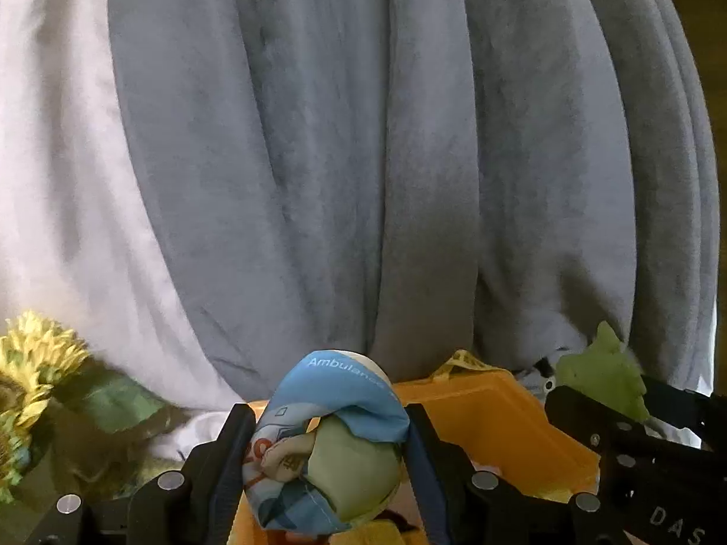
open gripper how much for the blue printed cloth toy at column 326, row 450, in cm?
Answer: about 4.5 centimetres
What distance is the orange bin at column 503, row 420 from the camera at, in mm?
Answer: about 349 millimetres
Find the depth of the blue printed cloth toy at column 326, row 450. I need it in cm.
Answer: about 9.9 centimetres
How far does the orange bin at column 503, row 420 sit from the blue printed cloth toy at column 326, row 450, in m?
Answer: about 0.322 metres
